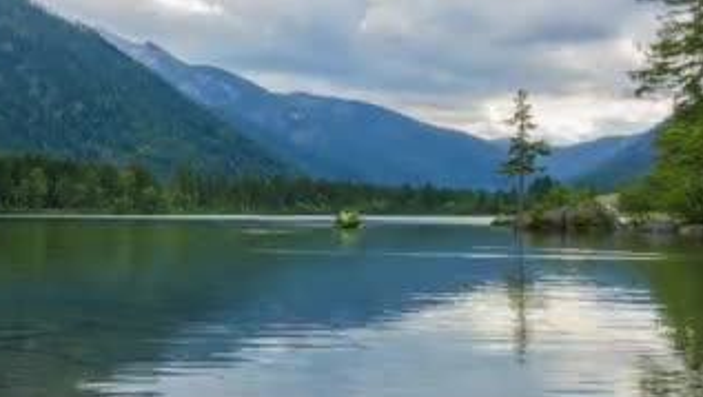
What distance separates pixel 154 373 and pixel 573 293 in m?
22.1

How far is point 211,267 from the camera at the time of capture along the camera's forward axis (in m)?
49.4

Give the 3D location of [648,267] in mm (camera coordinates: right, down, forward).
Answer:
(14504, 3396, 51495)

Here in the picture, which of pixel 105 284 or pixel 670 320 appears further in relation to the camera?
pixel 105 284

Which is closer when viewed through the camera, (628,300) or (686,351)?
(686,351)

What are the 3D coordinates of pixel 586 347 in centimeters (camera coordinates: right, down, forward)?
(534, 342, 2380)

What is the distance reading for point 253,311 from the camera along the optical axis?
97.3 feet

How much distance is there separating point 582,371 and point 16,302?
18.4m

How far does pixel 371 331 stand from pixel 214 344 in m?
4.70

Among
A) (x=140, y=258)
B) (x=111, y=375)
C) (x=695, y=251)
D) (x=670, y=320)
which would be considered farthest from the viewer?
(x=695, y=251)

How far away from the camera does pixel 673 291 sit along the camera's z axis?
124 feet

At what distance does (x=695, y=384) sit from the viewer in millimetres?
18658

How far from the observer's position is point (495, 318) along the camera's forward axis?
29.3 metres

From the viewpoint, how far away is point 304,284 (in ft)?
130

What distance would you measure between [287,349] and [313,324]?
4.52m

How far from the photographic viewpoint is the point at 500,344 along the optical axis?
23815 mm

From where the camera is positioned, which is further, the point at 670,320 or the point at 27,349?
the point at 670,320

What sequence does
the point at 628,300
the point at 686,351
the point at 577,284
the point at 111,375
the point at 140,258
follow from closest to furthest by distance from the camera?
the point at 111,375 < the point at 686,351 < the point at 628,300 < the point at 577,284 < the point at 140,258

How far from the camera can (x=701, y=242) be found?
3104 inches

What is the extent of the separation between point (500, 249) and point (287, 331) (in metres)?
50.9

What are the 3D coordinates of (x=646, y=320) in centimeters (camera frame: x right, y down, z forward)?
(806, 337, 2883)

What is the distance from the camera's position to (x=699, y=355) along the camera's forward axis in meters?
22.2

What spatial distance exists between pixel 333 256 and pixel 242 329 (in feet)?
117
